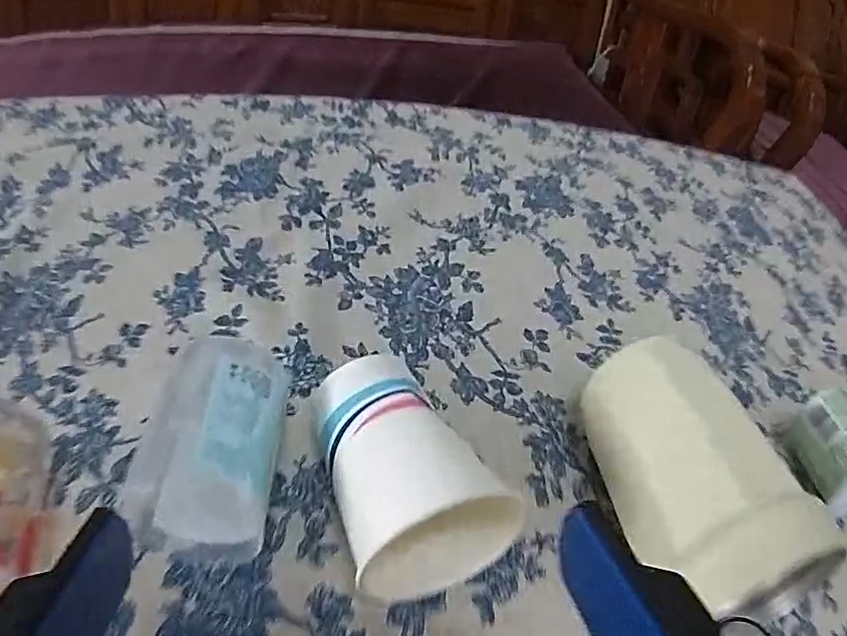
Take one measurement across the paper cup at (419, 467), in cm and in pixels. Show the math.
True size ~ 10.3 cm
Edge pixels: (390, 356), (451, 586)
Size in pixels = sqrt((451 - 390)**2 + (586 - 356)**2) = 238 px
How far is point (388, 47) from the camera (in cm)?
99.2
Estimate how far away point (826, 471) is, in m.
0.268
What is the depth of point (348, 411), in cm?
24.6
